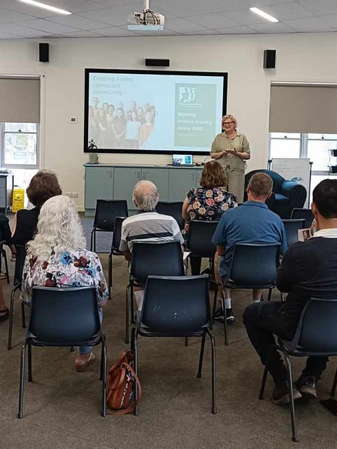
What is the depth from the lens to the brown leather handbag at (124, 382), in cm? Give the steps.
Opposite edges: (126, 351), (126, 413)
True span parallel to the image plane ~ 34.1 cm
Apparent span = 413 - 351 = 62 px
Focal length ~ 560 px
Distance = focal length * true span / apparent span = 560 * 34.1 / 62 = 308.0 cm
